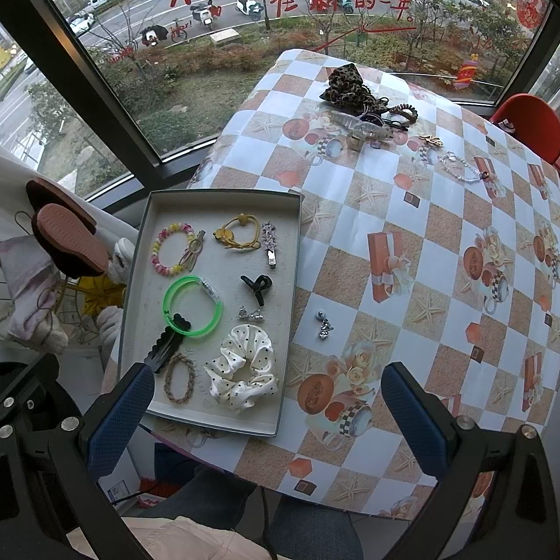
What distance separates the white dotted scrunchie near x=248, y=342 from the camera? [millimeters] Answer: 306 millimeters
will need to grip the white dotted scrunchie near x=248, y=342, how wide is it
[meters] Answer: 0.075 meters
